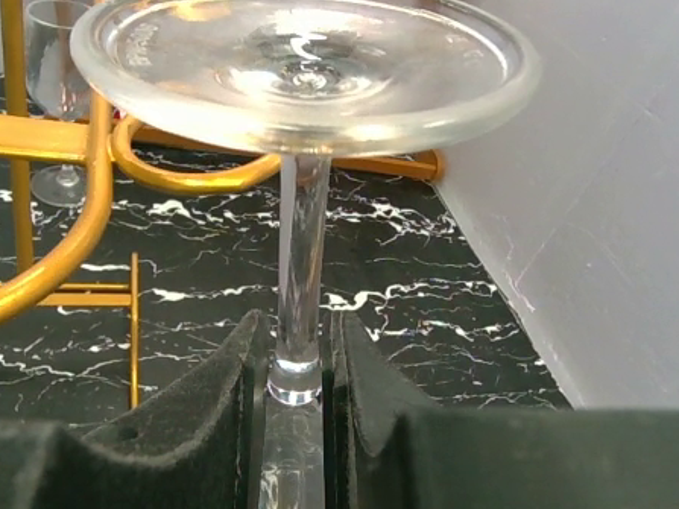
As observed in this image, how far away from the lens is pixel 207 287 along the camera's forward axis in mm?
547

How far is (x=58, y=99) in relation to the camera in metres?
0.52

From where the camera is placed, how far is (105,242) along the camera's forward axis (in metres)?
0.55

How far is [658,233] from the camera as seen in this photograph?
0.52 metres

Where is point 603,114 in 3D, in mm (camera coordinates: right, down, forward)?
(256, -135, 577)

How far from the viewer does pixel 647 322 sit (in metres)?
0.52

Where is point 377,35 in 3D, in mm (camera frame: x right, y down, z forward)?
(7, -38, 102)

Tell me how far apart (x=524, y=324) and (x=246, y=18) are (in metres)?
0.58

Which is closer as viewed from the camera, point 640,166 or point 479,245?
point 640,166

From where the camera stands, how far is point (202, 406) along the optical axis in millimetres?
83

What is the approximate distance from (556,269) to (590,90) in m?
0.18

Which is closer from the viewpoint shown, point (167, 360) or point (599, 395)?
point (167, 360)

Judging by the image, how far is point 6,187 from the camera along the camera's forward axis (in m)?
0.57

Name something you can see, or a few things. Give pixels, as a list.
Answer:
- stem (300,246)

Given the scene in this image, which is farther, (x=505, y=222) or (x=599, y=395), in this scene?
(x=505, y=222)

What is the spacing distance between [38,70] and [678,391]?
606 millimetres

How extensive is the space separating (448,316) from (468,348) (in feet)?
0.14

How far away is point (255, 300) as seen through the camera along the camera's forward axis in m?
0.55
